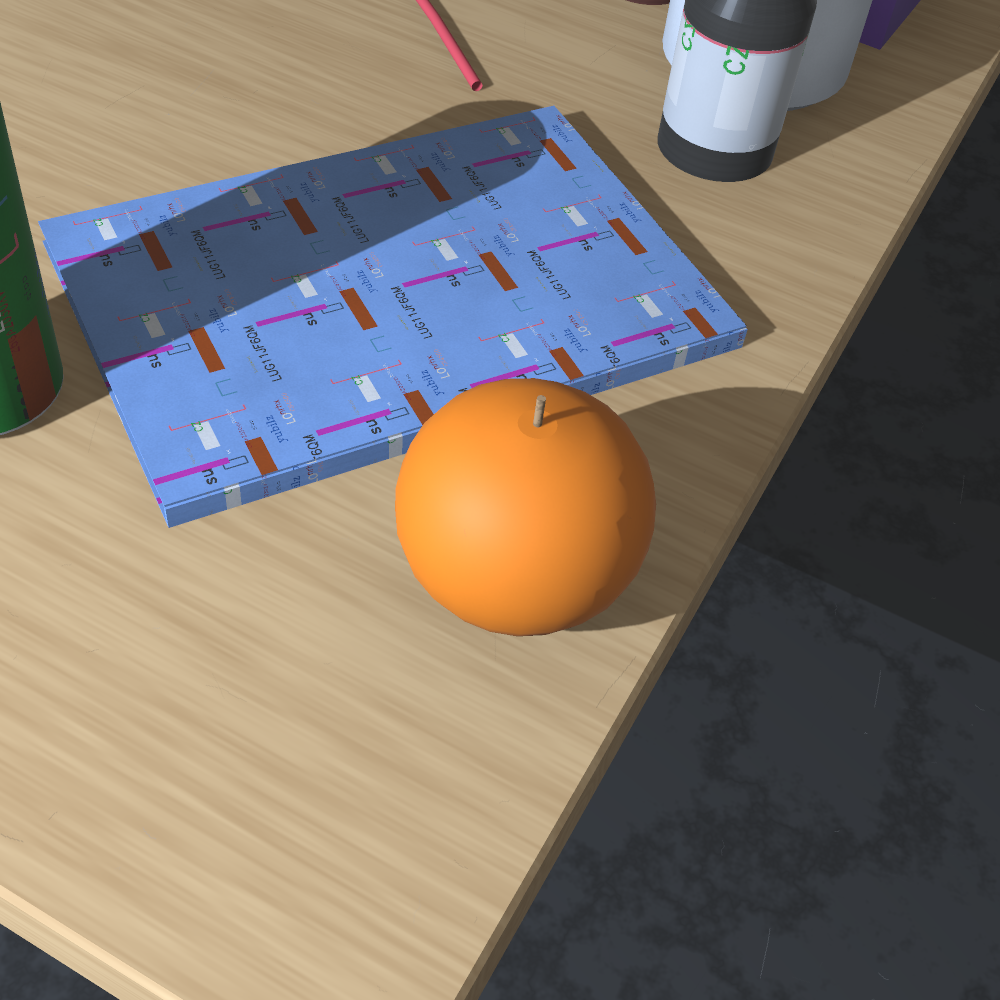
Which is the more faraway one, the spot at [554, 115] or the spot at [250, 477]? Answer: spot at [554, 115]
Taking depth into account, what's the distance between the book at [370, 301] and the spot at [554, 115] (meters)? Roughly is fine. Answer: 0.15
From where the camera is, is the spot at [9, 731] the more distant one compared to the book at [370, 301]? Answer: No
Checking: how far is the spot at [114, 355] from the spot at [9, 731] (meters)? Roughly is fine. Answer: 0.14
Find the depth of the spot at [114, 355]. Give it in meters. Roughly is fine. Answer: 0.46
